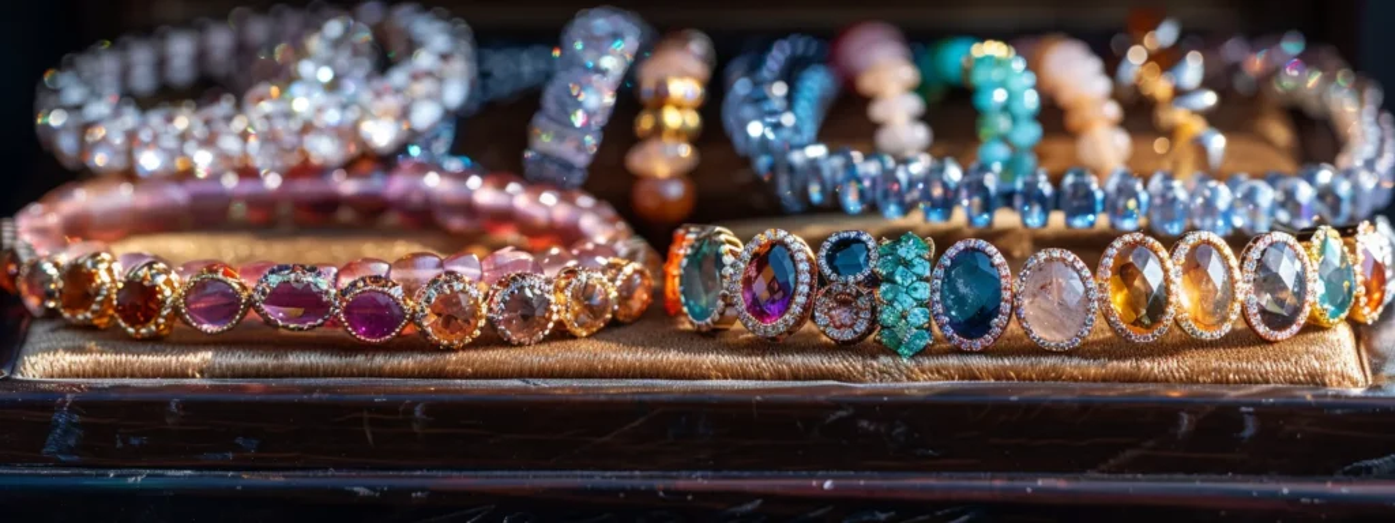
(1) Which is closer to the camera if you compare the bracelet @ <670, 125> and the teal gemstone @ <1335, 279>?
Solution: the teal gemstone
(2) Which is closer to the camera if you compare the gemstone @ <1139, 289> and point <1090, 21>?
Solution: the gemstone @ <1139, 289>
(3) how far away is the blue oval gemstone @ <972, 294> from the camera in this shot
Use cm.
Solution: 29.6 cm
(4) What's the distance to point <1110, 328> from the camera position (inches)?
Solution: 12.0 in
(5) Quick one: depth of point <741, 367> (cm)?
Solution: 30.1 cm
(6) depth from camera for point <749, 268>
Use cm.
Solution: 30.6 cm
